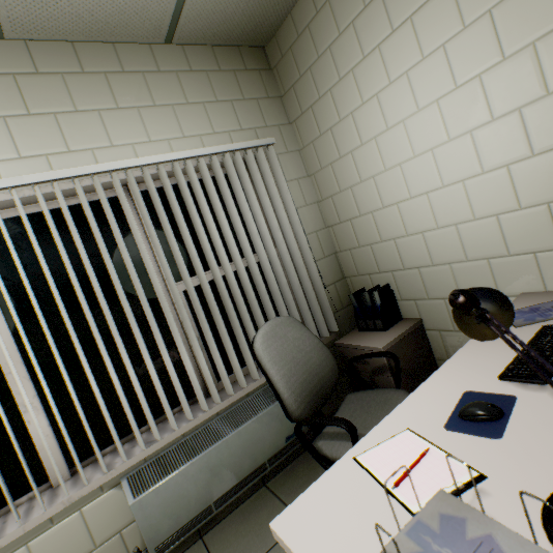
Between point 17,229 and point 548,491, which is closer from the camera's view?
point 548,491

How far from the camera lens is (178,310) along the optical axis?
2.25 meters

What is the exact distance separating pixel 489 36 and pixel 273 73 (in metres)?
1.84

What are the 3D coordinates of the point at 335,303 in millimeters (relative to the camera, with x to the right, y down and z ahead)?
(537, 241, 3003)

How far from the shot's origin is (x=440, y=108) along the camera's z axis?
1.87 metres

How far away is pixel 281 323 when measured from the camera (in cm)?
202

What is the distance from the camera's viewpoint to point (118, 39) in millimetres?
2224

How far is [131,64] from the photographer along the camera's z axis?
230 centimetres

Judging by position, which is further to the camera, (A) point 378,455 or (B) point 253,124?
(B) point 253,124

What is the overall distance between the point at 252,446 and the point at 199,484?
15.4 inches

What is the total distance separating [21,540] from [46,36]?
2838 mm

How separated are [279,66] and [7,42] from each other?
1.88m

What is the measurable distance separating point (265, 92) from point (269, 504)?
319 cm

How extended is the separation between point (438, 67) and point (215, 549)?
3.15 m

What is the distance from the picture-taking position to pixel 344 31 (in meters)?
2.19

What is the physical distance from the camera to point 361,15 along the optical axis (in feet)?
6.71

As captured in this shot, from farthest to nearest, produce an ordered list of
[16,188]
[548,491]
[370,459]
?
[16,188], [370,459], [548,491]

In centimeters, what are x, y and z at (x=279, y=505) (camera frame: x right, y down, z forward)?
(2, 150, 226)

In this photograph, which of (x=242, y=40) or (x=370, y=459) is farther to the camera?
(x=242, y=40)

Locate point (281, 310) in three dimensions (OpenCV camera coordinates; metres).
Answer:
(0.04, 0.25, 2.59)

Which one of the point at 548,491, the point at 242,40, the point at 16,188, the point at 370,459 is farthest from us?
the point at 242,40

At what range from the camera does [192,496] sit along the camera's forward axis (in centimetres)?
215

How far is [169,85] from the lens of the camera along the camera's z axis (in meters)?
2.43
